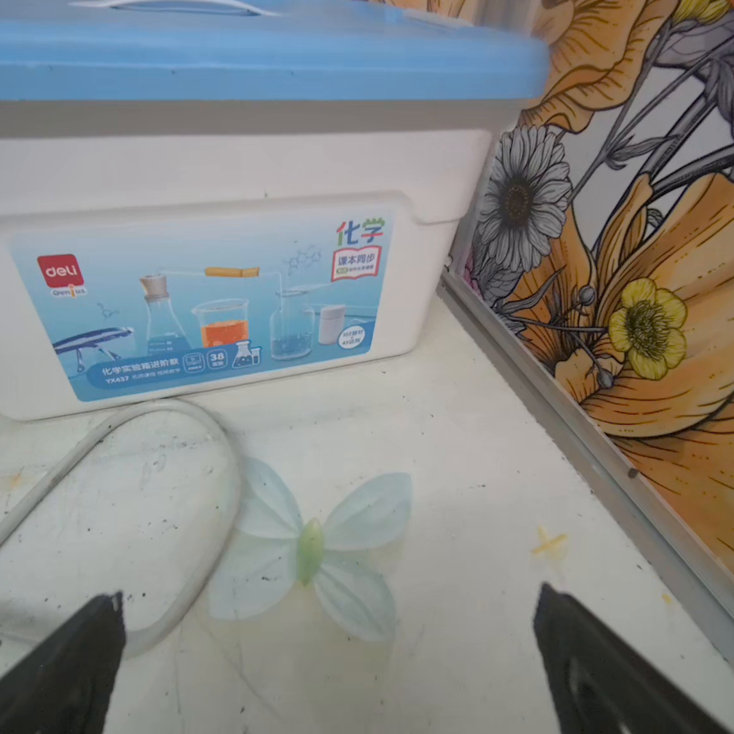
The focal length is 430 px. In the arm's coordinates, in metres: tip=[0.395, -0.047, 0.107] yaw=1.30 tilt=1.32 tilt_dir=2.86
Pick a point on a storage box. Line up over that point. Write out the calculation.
Storage box: pixel (195, 184)
Going straight down, the gripper lands at: (321, 730)
Gap right in the image ~ -0.061 m
Gap up in the image ~ 0.147 m
Image right, in the arm's axes = (cos(yaw), sin(yaw)) = (cos(1.30), sin(1.30)) = (0.267, 0.964)
Image up, in the arm's axes = (-sin(yaw), cos(yaw)) = (-0.964, 0.267)
Move = gap right * image right + gap up * image up = -0.061 * (0.267, 0.964) + 0.147 * (-0.964, 0.267) = (-0.158, -0.020) m
Target = tip + move = (0.395, -0.047) + (-0.158, -0.020) = (0.237, -0.067) m
Distance to move = sqrt((-0.158)**2 + (-0.020)**2) = 0.159 m
Lined up to begin with (within 0.02 m)? 0.159 >= 0.02, so no
